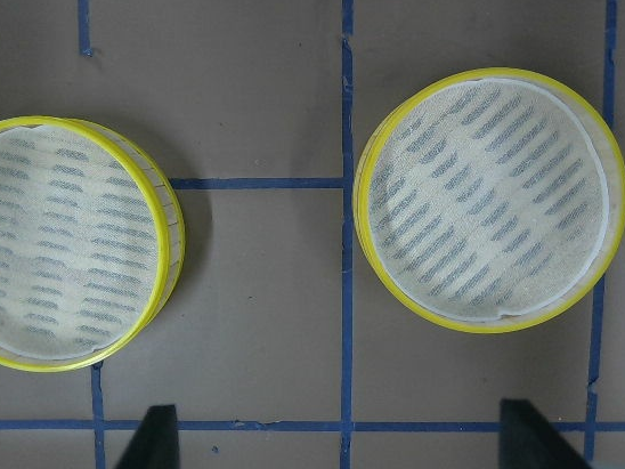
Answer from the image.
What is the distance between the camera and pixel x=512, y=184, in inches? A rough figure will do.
Approximately 19in.
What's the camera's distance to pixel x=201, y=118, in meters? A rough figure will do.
Roughly 0.49m.
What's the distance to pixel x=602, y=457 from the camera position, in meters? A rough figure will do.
About 0.53m from the camera.
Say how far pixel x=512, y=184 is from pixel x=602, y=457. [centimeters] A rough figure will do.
About 29cm apart.
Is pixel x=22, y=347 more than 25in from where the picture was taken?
No
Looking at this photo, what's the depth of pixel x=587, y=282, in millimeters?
Approximately 453mm.
